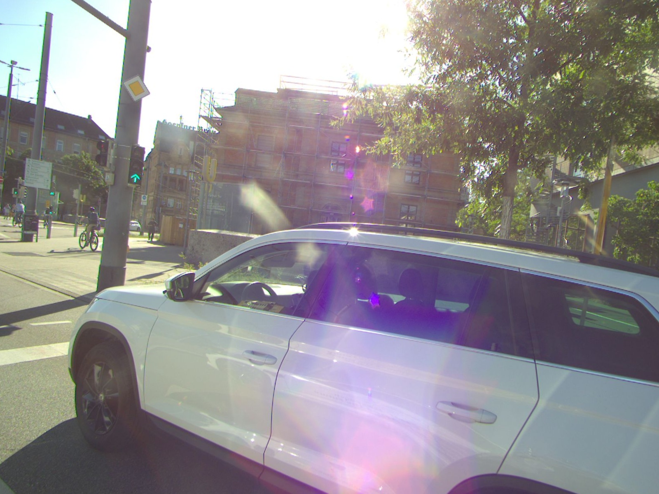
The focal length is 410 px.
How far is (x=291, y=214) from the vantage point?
1325 inches

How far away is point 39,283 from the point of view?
9868 millimetres

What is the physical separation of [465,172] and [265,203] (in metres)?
22.7

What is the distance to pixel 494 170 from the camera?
4.78 metres

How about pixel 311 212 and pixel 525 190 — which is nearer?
pixel 525 190

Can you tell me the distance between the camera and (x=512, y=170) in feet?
14.7

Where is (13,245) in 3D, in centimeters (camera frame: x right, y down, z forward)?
(-1354, -4, 1839)

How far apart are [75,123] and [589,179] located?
9621 cm

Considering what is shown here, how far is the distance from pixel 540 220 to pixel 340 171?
18.2 meters

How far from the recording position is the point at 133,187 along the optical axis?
9.10m

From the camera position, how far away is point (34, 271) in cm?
1157

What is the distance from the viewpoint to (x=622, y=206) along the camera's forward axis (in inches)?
766

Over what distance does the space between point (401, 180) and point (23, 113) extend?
7733 cm

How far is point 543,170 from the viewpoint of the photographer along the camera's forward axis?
4536mm

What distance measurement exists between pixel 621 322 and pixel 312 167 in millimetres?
32050

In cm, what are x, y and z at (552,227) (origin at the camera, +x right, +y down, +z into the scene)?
(1603, -135, 2831)

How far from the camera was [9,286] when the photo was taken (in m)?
8.94

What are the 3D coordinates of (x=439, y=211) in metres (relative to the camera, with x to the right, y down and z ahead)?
(8.93, -2.77, 32.55)

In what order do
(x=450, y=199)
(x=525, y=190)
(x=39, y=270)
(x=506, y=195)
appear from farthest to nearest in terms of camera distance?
(x=450, y=199) > (x=39, y=270) > (x=525, y=190) > (x=506, y=195)

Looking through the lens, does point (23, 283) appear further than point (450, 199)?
No

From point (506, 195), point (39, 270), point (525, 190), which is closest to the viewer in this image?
point (506, 195)

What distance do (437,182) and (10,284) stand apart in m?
28.7

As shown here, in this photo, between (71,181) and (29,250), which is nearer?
(29,250)
